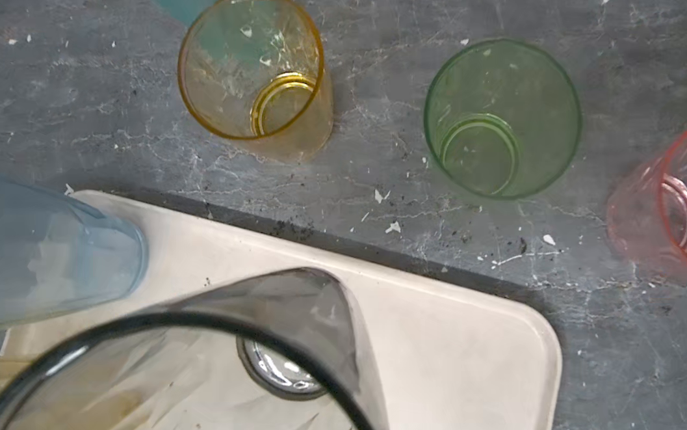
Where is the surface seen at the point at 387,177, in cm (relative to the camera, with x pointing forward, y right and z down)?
(32.3, 3.3, -2.6)

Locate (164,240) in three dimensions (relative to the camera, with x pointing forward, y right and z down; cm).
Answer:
(34.2, -13.0, 1.7)

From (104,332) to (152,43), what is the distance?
329mm

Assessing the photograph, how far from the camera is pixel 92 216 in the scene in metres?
0.29

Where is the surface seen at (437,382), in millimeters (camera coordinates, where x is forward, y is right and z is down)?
(296, 66, 108)

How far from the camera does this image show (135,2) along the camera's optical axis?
0.38 m

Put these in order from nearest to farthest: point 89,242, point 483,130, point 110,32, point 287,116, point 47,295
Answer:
point 47,295 → point 89,242 → point 483,130 → point 287,116 → point 110,32

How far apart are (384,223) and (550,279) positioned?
12.4 centimetres

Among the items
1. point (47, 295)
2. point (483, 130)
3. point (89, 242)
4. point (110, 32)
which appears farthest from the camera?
point (110, 32)

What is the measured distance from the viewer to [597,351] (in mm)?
283

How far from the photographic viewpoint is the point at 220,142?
34.9 cm

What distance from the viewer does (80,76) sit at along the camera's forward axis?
1.232 ft

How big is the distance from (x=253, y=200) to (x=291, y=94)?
81mm

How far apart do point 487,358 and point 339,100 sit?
0.21 metres

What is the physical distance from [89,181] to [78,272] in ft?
0.38

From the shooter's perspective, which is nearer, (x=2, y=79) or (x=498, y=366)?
(x=498, y=366)

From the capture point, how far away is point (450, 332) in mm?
298

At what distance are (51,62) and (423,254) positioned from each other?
1.090ft

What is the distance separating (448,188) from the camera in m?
0.31

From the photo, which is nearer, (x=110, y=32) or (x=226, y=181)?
(x=226, y=181)

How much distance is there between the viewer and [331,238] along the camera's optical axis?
324 mm

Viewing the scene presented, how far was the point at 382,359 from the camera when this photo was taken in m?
0.30
